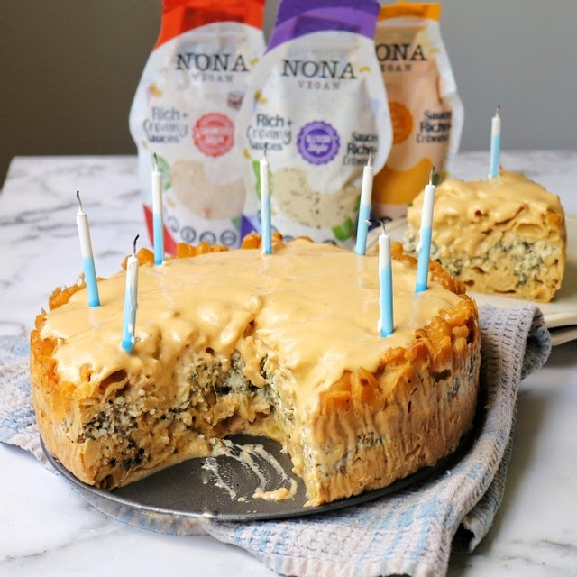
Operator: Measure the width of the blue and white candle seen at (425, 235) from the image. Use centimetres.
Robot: 0.6 centimetres
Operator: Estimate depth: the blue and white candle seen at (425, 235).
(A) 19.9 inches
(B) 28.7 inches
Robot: (B)
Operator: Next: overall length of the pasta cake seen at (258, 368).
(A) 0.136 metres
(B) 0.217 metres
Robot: (B)
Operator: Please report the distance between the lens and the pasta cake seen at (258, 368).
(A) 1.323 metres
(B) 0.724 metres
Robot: (B)
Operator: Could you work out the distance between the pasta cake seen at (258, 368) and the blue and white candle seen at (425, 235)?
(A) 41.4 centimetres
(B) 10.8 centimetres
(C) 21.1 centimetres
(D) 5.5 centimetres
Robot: (B)
